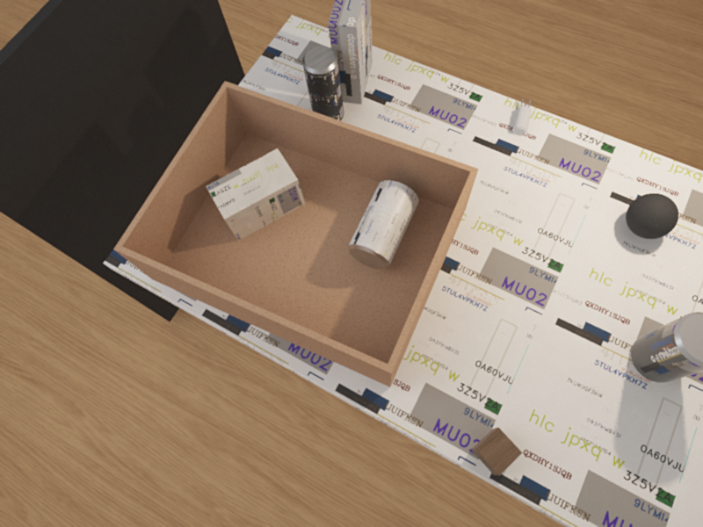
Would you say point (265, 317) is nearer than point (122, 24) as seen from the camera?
Yes

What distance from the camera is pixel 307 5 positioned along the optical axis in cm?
190.4

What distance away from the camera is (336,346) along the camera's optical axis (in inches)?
24.02

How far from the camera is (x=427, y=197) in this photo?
79.8 cm

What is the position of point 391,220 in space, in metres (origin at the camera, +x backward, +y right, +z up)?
(-0.726, 0.057, 0.062)

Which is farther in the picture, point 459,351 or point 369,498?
point 369,498

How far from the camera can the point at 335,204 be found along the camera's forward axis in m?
0.812

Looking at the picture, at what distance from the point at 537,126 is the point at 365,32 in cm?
32.0

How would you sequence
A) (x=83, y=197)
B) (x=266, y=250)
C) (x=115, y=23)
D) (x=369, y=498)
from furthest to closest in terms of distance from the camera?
(x=369, y=498) > (x=83, y=197) > (x=115, y=23) > (x=266, y=250)

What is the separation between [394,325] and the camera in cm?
73.5

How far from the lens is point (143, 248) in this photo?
723 millimetres

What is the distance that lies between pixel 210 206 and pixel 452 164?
39.1 cm

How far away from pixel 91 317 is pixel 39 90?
2.865ft

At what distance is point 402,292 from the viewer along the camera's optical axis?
0.752 m

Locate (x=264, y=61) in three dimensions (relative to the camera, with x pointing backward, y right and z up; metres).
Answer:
(-0.932, -0.160, 0.369)

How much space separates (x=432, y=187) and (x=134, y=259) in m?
0.435

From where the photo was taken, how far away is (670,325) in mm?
615
